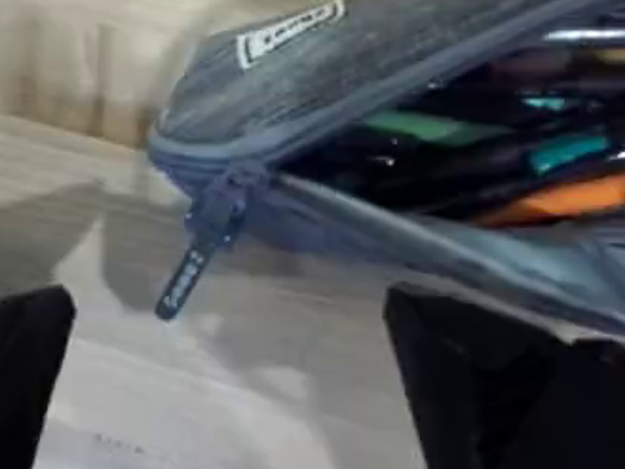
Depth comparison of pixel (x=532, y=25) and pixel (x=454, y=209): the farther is pixel (x=454, y=209).
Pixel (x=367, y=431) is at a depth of 12.1 inches.
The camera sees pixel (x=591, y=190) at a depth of 9.5 inches.
